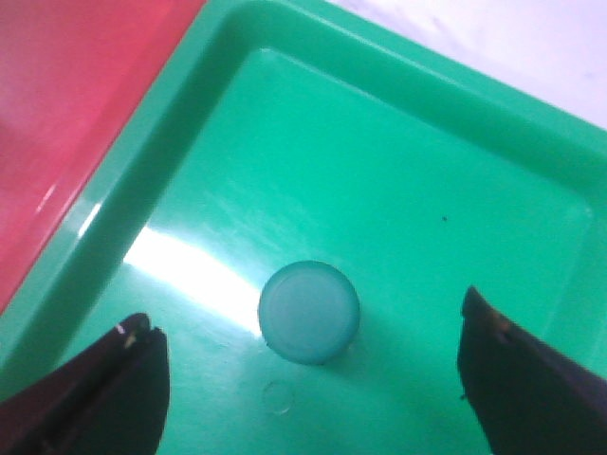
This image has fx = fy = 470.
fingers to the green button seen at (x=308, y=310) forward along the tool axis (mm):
52
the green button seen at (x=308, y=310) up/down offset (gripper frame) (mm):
23 down
